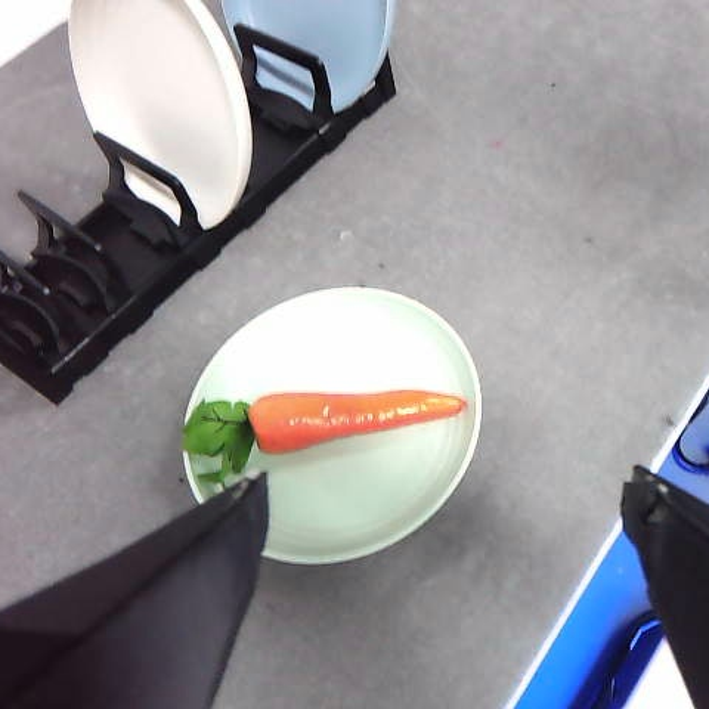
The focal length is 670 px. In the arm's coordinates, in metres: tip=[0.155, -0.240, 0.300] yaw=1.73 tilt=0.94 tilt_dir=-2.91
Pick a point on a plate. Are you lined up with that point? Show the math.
Plate: at (346, 495)
Going straight down, the gripper lands at: (504, 690)
Offset right in the picture ≈ -0.097 m
Offset up in the picture ≈ 0.115 m
Picture right, in the arm's axes = (cos(yaw), sin(yaw)) = (cos(1.73), sin(1.73)) = (-0.159, 0.987)
Picture up, in the arm's axes = (-sin(yaw), cos(yaw)) = (-0.987, -0.159)
Move = offset right · picture right + offset up · picture up = -0.097 · (-0.159, 0.987) + 0.115 · (-0.987, -0.159) = (-0.098, -0.114) m
Goal = tip + move = (0.155, -0.240) + (-0.098, -0.114) = (0.057, -0.354) m
Length of the move = √((-0.098)² + (-0.114)²) = 0.150 m
Lined up (within 0.02 m)? 0.150 ≥ 0.02, so no
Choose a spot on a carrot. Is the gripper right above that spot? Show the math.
Carrot: at (284, 421)
Going straight down, the gripper lands at: (504, 690)
Offset right in the picture ≈ -0.132 m
Offset up in the picture ≈ 0.152 m
Picture right, in the arm's axes = (cos(yaw), sin(yaw)) = (cos(1.73), sin(1.73)) = (-0.159, 0.987)
Picture up, in the arm's axes = (-sin(yaw), cos(yaw)) = (-0.987, -0.159)
Move = offset right · picture right + offset up · picture up = -0.132 · (-0.159, 0.987) + 0.152 · (-0.987, -0.159) = (-0.129, -0.154) m
Goal = tip + move = (0.155, -0.240) + (-0.129, -0.154) = (0.026, -0.394) m
Length of the move = √((-0.129)² + (-0.154)²) = 0.201 m
Lined up (within 0.02 m)? 0.201 ≥ 0.02, so no
